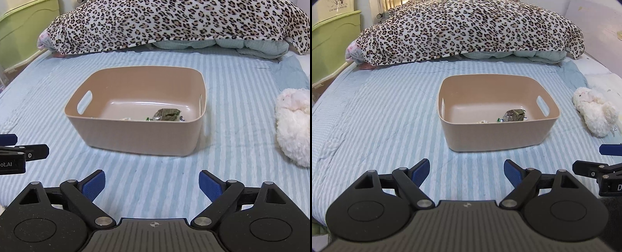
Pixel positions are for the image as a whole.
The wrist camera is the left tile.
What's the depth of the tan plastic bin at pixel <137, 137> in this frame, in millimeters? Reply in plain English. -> The camera sees the tan plastic bin at pixel <137, 137> at a depth of 315 millimeters.
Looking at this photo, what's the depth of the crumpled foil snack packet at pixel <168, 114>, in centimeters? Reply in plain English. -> The crumpled foil snack packet at pixel <168, 114> lies at roughly 38.8 centimeters from the camera.
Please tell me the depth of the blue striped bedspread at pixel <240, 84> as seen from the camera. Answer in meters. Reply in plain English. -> The distance from the camera to the blue striped bedspread at pixel <240, 84> is 0.511 meters.
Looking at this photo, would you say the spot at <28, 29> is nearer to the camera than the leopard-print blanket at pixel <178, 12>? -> No.
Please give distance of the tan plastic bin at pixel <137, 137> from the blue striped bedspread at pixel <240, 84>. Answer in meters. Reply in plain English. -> The blue striped bedspread at pixel <240, 84> lies at a distance from the tan plastic bin at pixel <137, 137> of about 0.418 meters.
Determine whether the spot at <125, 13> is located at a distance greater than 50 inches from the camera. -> No.
